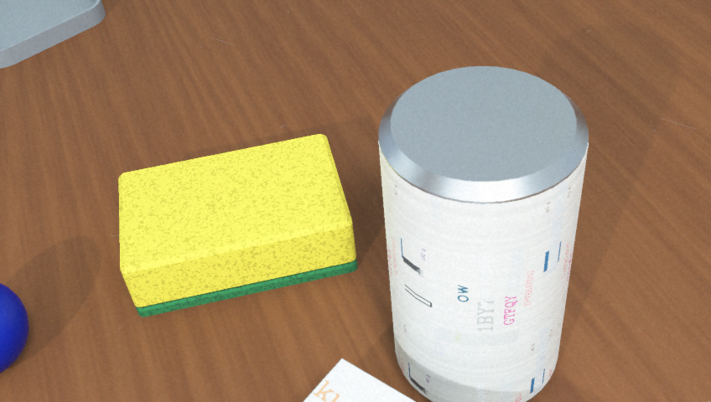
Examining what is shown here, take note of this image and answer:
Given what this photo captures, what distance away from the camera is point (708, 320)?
13.91 inches

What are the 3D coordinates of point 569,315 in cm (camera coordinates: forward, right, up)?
(36.1, 9.1, -4.9)

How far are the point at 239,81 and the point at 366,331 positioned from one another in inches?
7.97

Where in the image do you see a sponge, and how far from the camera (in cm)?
[233,224], 37.0 cm

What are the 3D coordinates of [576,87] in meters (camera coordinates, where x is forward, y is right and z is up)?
(0.473, 0.123, 0.063)

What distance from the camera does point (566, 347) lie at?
1.145 ft

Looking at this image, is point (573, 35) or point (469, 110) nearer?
point (469, 110)

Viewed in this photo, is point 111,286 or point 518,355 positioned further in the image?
point 111,286

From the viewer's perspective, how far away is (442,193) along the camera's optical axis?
0.250m

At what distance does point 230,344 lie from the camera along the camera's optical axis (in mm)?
364

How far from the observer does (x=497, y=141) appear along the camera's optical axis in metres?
0.259

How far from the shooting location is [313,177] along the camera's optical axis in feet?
1.273

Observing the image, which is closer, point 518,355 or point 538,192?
point 538,192

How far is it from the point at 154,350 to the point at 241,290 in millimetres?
45

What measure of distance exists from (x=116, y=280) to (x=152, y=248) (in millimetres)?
44

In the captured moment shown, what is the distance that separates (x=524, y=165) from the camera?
0.251 meters

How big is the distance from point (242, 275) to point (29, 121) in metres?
0.199

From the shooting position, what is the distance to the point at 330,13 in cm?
54.9
